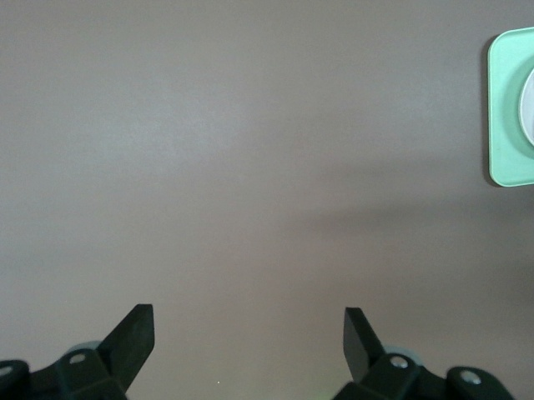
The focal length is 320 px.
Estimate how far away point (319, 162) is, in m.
0.579
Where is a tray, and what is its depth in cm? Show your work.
Pixel: (504, 116)
Endpoints: (510, 30), (510, 186)
Span in the image = 186 - 30 = 156 px
Actual span ~ 26.5 cm
Depth = focal length * actual span / span in the image = 320 * 26.5 / 156 = 54.4 cm
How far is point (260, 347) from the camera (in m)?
0.636
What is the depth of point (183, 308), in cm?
62.4
